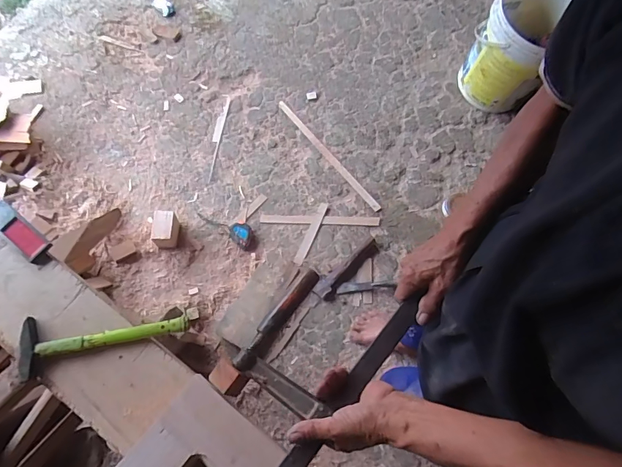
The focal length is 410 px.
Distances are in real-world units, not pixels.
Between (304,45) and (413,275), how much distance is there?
53.97 inches

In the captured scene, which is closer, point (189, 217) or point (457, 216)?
point (457, 216)

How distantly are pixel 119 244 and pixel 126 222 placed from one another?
0.264 ft

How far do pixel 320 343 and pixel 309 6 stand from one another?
136.0cm

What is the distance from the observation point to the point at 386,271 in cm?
135.8

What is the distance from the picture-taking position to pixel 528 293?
31.2 centimetres

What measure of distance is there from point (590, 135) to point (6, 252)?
2.522 ft

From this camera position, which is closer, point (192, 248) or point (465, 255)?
point (465, 255)

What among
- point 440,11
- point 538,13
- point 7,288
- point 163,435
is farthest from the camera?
point 440,11

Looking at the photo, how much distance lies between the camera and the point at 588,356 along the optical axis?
0.281m

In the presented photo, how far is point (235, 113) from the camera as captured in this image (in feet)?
5.040

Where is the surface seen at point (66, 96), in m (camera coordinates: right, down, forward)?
(-0.900, -0.503, 1.527)

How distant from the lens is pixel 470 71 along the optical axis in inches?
59.69

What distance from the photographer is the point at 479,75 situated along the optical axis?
145.3 cm

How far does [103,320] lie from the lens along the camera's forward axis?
0.626 meters

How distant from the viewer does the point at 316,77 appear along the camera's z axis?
1604 millimetres

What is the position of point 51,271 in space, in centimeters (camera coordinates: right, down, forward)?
(-40.3, 5.9, 64.3)

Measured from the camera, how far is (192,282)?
1343 millimetres

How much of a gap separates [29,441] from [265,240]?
31.59 inches

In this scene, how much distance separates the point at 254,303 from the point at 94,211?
0.630 metres

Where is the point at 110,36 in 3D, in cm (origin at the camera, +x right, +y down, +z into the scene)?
(-77.5, -76.4, 160.4)

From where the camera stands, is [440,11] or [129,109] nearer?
[129,109]

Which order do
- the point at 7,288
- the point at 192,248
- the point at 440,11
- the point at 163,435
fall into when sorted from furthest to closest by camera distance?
the point at 440,11 > the point at 192,248 > the point at 7,288 > the point at 163,435
